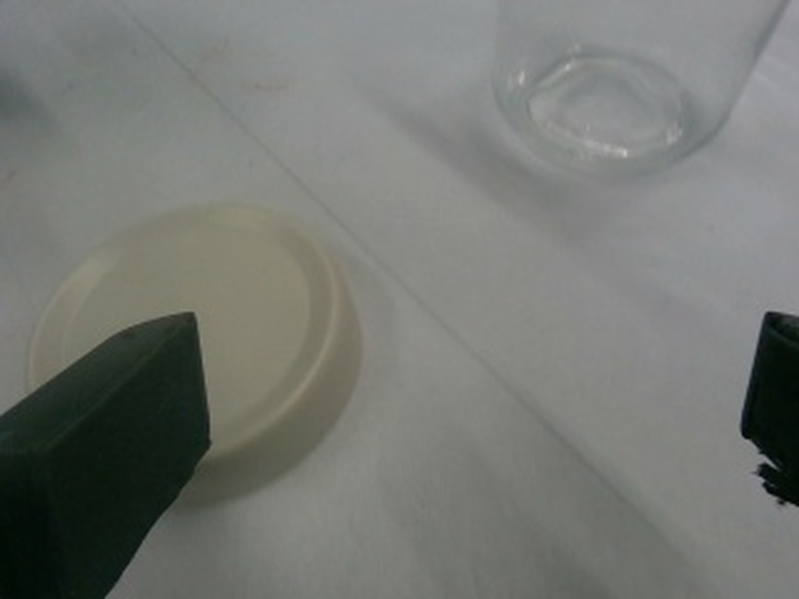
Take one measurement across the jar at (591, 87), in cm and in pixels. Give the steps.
Real size ≈ 10.0 cm
Opposite edges: (493, 87), (745, 87)
Size in the image = 745 - 493 = 252 px
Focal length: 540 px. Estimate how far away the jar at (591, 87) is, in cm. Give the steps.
Depth = focal length * real size / size in the image = 540 * 10.0 / 252 = 21.4 cm
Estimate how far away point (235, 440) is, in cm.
12.4
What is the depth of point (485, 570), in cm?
12.2
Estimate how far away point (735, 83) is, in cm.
21.7
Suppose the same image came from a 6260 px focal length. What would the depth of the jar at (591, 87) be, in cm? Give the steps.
Depth = focal length * real size / size in the image = 6260 * 10.0 / 252 = 248.4 cm
